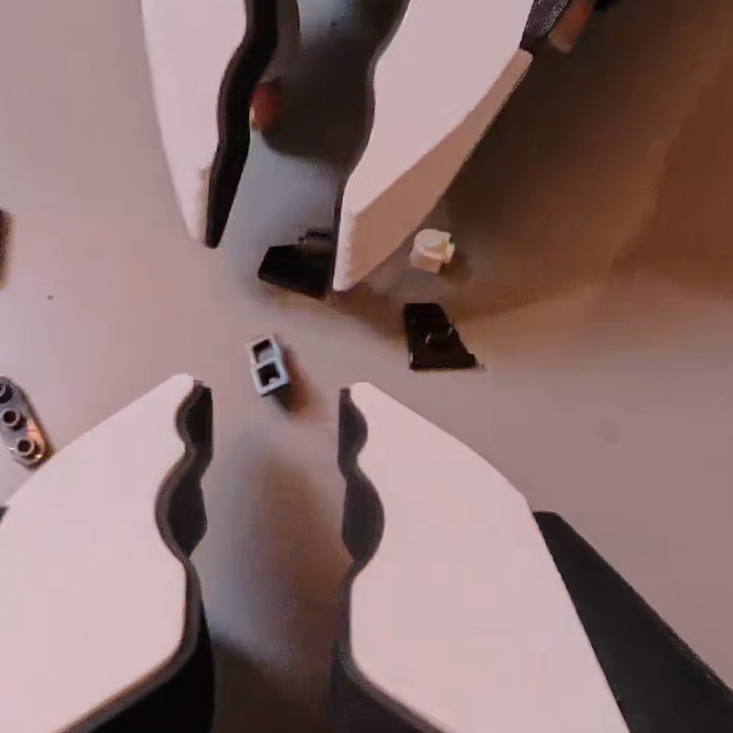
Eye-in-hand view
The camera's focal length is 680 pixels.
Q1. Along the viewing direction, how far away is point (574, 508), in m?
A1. 0.156 metres

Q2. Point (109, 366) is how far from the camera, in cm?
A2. 15.8 centimetres

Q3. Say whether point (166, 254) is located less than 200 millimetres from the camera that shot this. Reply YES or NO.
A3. YES

